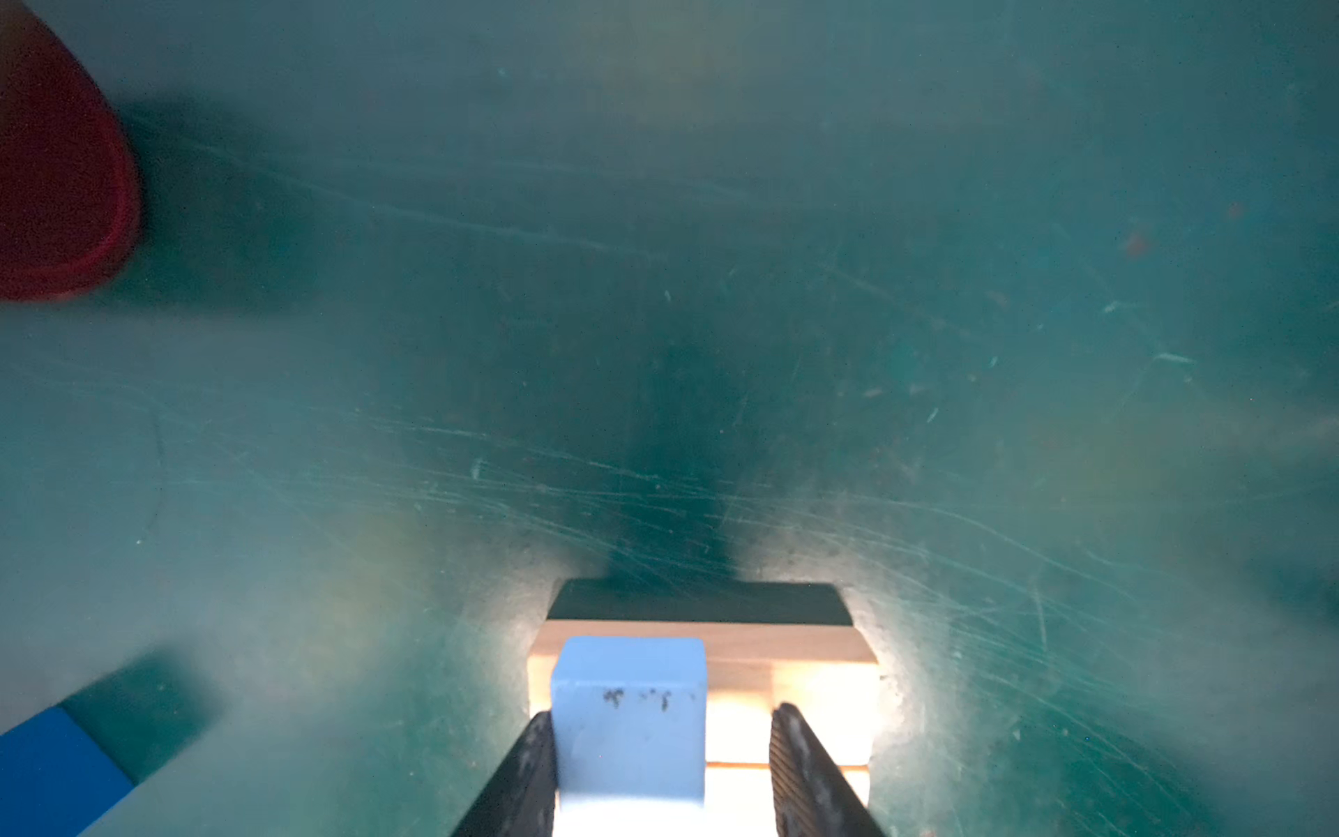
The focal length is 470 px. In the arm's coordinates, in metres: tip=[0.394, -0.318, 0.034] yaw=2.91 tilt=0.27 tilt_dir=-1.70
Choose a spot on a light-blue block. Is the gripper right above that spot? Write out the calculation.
Light-blue block: pixel (628, 731)
Spot straight below the gripper: (656, 729)
Offset right in the picture ≈ -0.005 m
Offset up in the picture ≈ 0.005 m
Picture right, in the arm's axes = (cos(yaw), sin(yaw)) = (cos(2.91), sin(2.91)) = (-0.973, 0.230)
Picture up, in the arm's axes = (-sin(yaw), cos(yaw)) = (-0.230, -0.973)
Move = offset right × picture right + offset up × picture up = -0.005 × (-0.973, 0.230) + 0.005 × (-0.230, -0.973) = (0.004, -0.006) m
New position = tip + move = (0.394, -0.318) + (0.004, -0.006) = (0.398, -0.324) m
Distance to move = √(0.004² + (-0.006)²) = 0.007 m
Lined up (within 0.02 m)? 0.007 < 0.02, so yes
